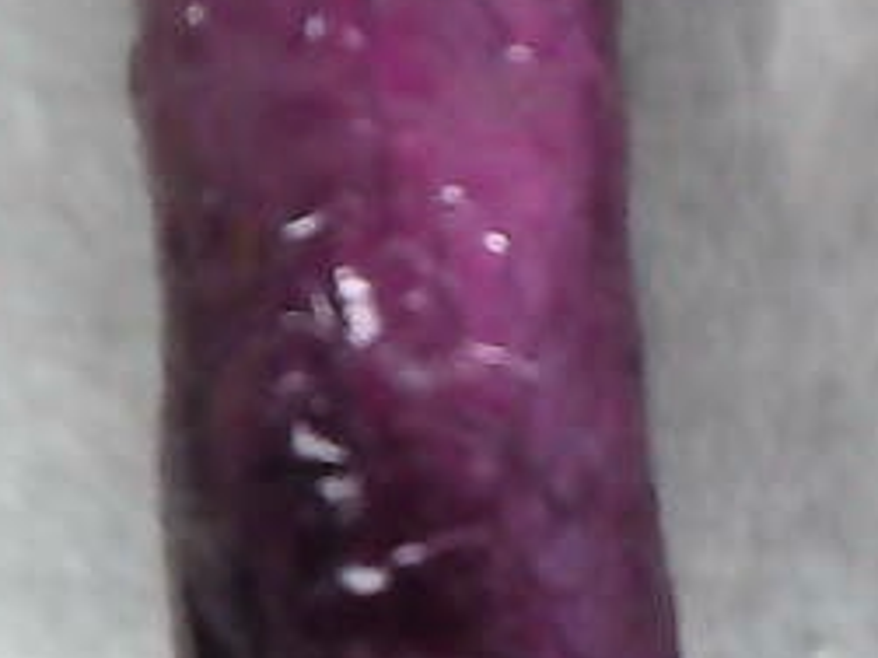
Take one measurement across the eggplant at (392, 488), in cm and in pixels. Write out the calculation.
True size ≈ 3.2 cm
Opposite edges: (165, 512), (645, 462)
Size in pixels = √((645 - 165)² + (512 - 462)²) = 483 px
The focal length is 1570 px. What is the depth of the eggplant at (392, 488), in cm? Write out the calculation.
Depth = focal length · true size / size in pixels = 1570 · 3.2 / 483 = 10.4 cm
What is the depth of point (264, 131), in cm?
9.6
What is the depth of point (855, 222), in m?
0.13
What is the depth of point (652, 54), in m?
0.13
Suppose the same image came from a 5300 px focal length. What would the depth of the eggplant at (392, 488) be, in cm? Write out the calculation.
Depth = focal length · true size / size in pixels = 5300 · 3.2 / 483 = 35.1 cm
